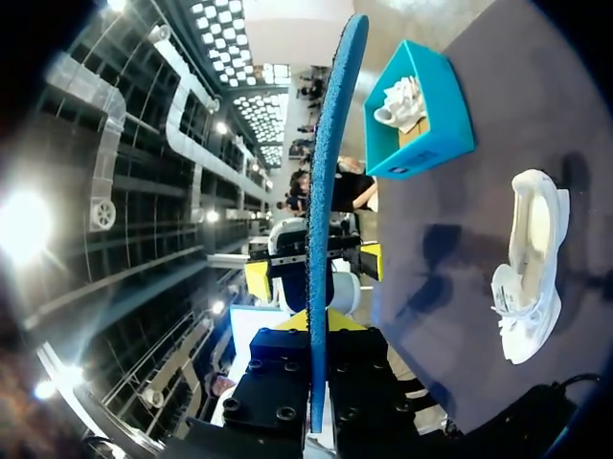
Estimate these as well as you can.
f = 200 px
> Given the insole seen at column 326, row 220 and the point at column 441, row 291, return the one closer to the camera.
I'd say the insole seen at column 326, row 220.
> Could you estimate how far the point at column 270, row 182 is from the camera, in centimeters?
I'd estimate 720.7cm.
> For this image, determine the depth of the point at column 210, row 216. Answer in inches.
I'd estimate 254.6in.
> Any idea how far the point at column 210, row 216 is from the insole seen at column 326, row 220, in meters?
Roughly 7.544m.
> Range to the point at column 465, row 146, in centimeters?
About 31.7cm from the camera.
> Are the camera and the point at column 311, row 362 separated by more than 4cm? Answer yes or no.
yes
